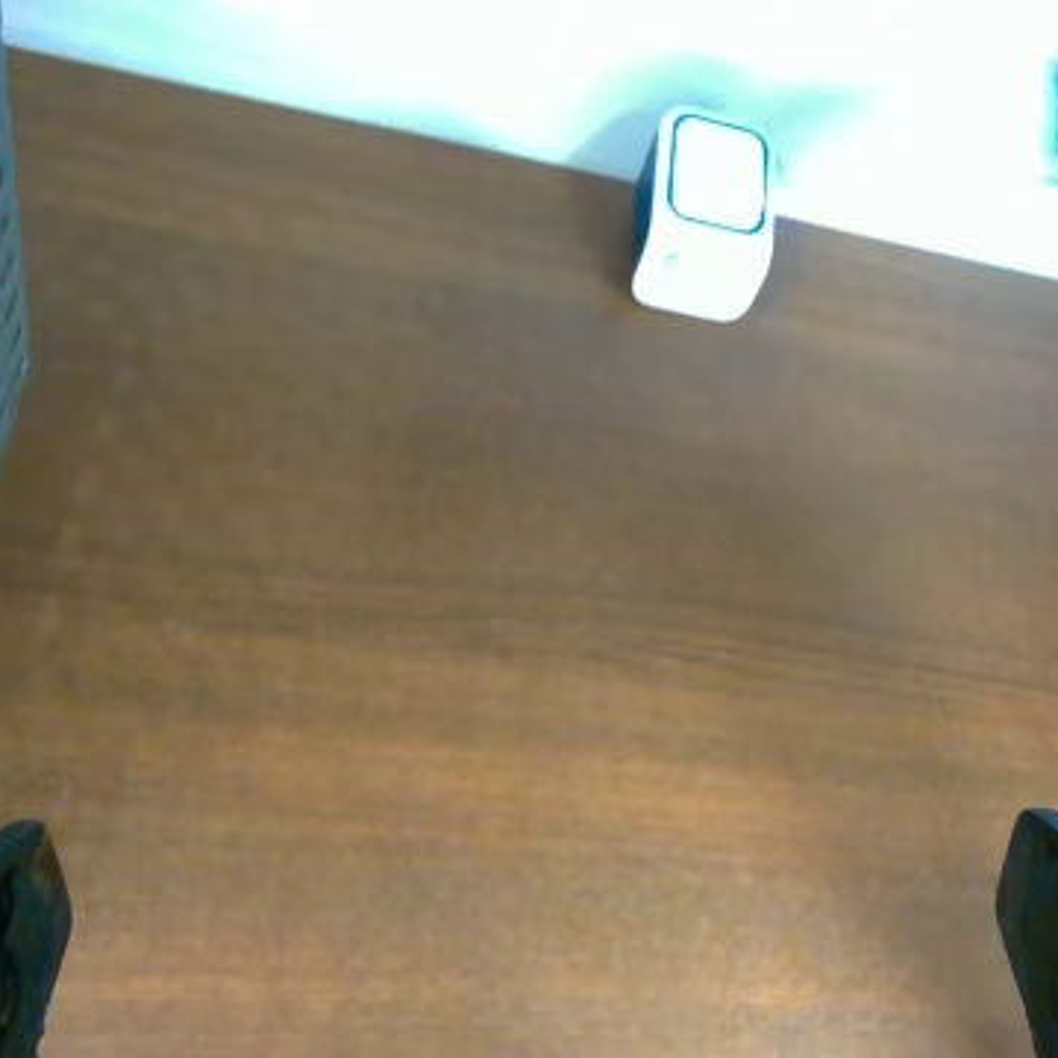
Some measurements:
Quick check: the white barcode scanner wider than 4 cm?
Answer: yes
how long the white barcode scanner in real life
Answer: about 14.1 cm
